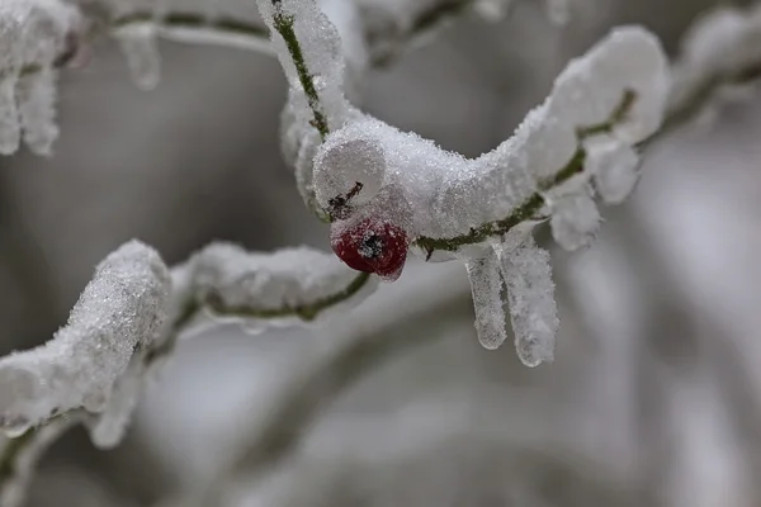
> how big is the icicle seen at (529, 297) lengthwise
About 1.6 cm.
> Work out how far the icicle seen at (529, 297) is from the red berry seen at (372, 246).
About 2.1 cm.
> In this image, is the ice-covered branch seen at (264, 287) narrower than 2.3 cm? True or false?
True.
> Find the depth of the icicle seen at (529, 297).
About 17.0 cm.
